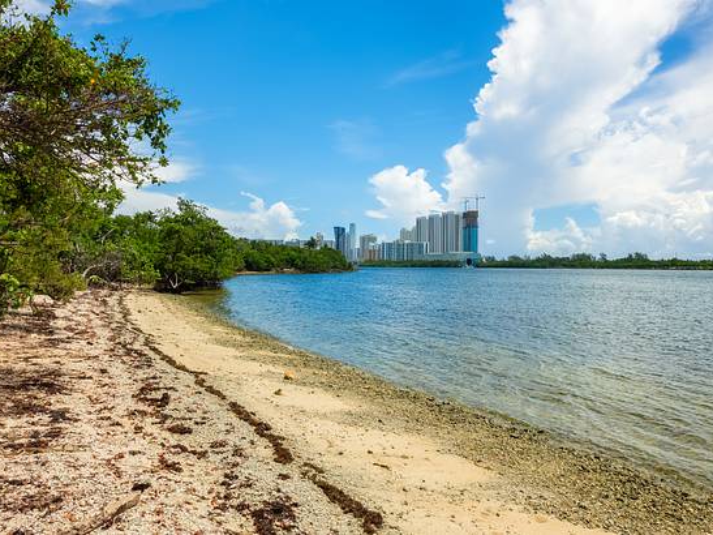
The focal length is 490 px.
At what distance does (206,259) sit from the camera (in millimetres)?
60726

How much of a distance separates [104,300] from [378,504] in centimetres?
3582

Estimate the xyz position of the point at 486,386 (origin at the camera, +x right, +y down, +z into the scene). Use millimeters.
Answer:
(4738, 4321, 17495)

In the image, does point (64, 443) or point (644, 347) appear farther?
point (644, 347)

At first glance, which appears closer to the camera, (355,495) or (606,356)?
(355,495)

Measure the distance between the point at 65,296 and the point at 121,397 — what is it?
40.9 ft

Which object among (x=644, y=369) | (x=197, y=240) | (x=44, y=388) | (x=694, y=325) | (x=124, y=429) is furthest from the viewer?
(x=197, y=240)

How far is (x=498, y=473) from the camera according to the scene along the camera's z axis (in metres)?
9.25

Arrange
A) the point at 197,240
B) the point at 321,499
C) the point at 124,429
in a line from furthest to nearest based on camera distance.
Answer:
the point at 197,240, the point at 124,429, the point at 321,499

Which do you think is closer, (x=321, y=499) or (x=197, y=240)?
(x=321, y=499)

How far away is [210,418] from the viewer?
33.8 feet

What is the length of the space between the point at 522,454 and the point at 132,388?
9.22 meters

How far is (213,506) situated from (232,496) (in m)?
0.41

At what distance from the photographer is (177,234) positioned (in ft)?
192

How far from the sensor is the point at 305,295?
67532mm

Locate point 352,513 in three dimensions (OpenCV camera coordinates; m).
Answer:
(-0.04, 3.40, 6.77)

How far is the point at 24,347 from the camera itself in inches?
604

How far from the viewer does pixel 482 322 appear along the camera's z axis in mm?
37136

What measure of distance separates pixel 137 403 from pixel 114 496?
4879 mm

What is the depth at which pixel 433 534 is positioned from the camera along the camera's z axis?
255 inches

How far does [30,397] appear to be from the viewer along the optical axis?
392 inches

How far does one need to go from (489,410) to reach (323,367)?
721 cm

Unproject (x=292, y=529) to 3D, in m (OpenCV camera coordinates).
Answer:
(-0.79, 3.26, 6.14)
